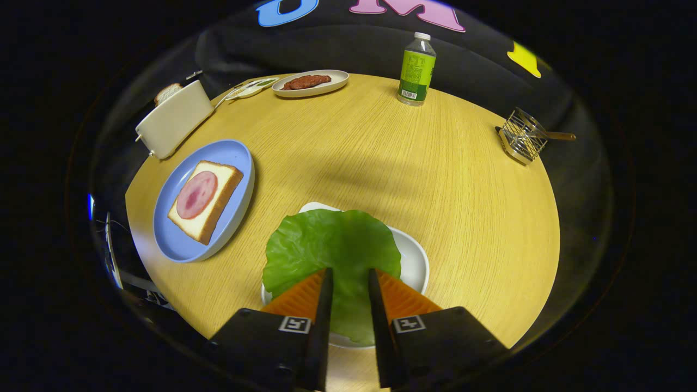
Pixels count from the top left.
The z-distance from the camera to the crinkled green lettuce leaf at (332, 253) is 148 mm.
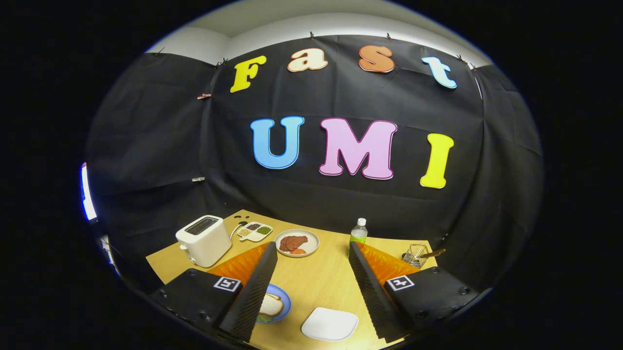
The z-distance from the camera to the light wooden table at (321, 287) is 409 mm.
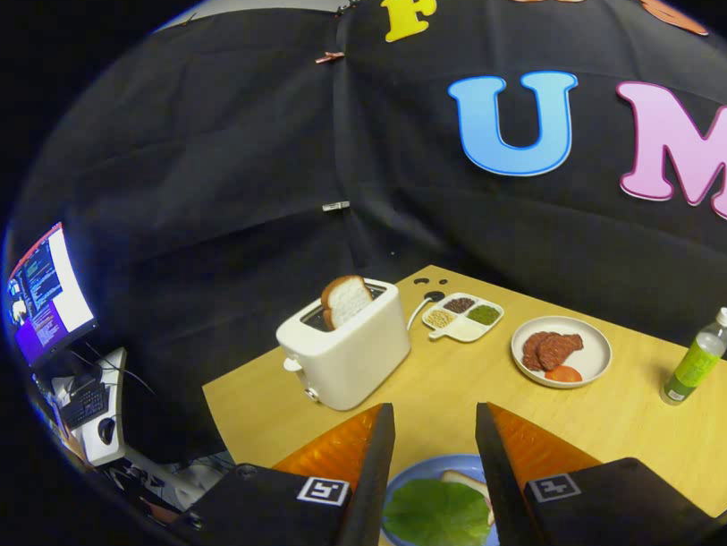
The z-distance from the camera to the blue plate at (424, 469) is 286 mm.
